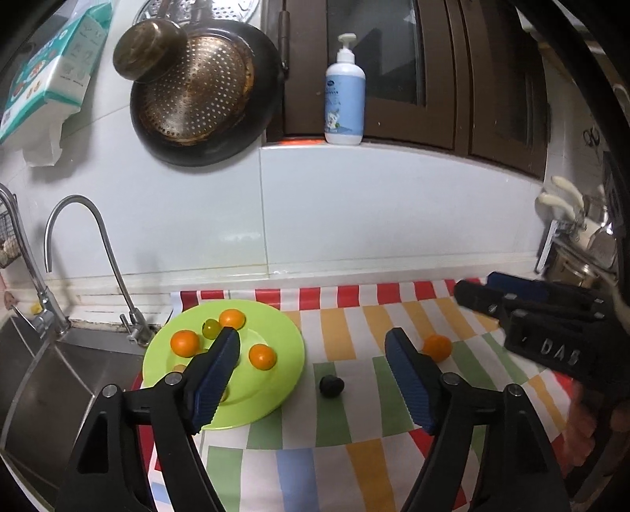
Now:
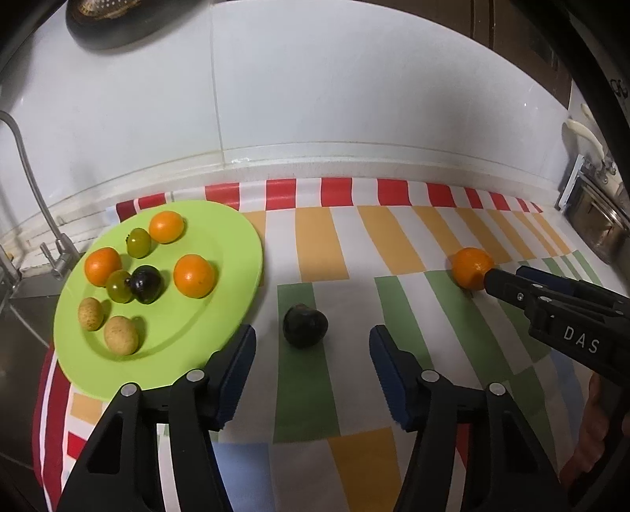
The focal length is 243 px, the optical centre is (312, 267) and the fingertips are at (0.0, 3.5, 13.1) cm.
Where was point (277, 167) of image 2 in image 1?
[307, 279]
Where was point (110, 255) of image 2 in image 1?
[193, 337]
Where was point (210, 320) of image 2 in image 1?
[276, 383]
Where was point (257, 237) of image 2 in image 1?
[297, 329]
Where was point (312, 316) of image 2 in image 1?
[336, 380]
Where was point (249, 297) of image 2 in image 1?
[300, 371]
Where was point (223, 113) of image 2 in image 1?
[269, 238]
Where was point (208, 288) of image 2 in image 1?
[272, 364]
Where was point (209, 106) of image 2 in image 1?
[259, 232]
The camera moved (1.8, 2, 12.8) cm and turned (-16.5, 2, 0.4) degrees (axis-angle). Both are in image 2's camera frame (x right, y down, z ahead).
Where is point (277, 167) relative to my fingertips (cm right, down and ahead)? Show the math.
Same point in image 1: (307, 279)
Lens distortion: too large to triangulate
Depth by eye ≈ 26.0 cm
Right of the camera ≈ -4.0 cm
Down from the camera ≈ -11.5 cm
From the fingertips = (right, down, depth) - fingertips = (-4.0, -11.5, 26.0) - (0.0, 3.5, 13.1) = (-4.0, -15.0, 12.9) cm
Between the fingers? no
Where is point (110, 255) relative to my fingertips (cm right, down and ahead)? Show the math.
Same point in image 1: (193, 337)
Lens distortion: too large to triangulate
Depth by eye ≈ 16.4 cm
Right of the camera ≈ -18.3 cm
Down from the camera ≈ -1.1 cm
From the fingertips = (right, down, depth) - fingertips = (-18.3, -1.1, 16.4) - (0.0, 3.5, 13.1) = (-18.3, -4.6, 3.3) cm
Between the fingers? no
